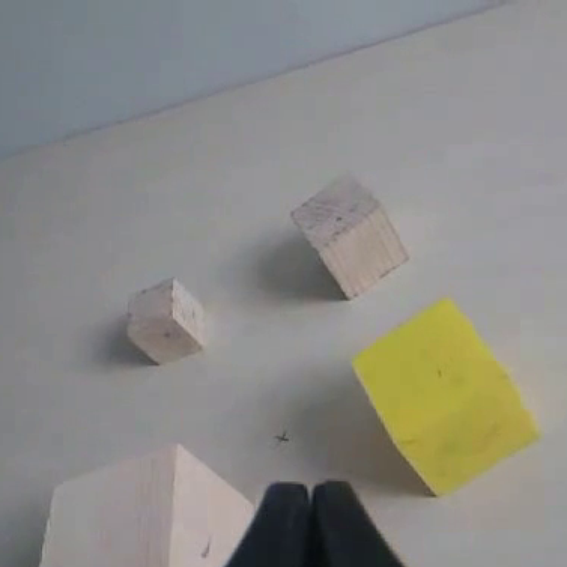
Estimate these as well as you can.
- Give the horizontal offset in the image from the fingertips to the bright yellow cube at (x=442, y=394).
a. right: 2.6 inches b. left: 2.6 inches
- a.
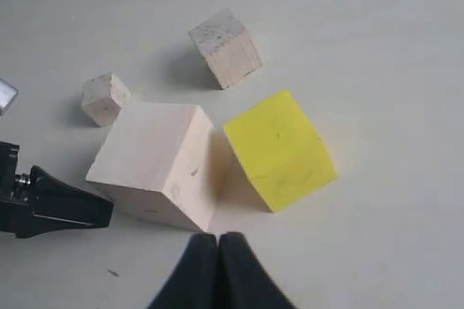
- Give the horizontal offset in the image from the fingertips to the large pale wood cube at (x=162, y=162).
a. left: 1.4 inches b. right: 1.4 inches
- a.
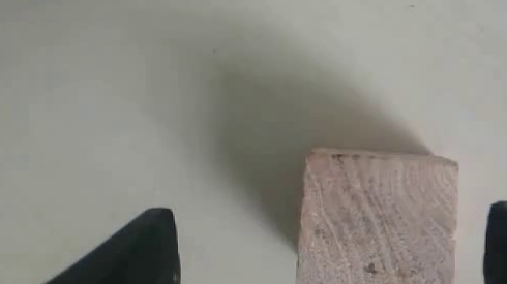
- Give the horizontal offset in the image from the fingertips to the large pale wood cube. Give it in inches.
- right: 0.6 inches
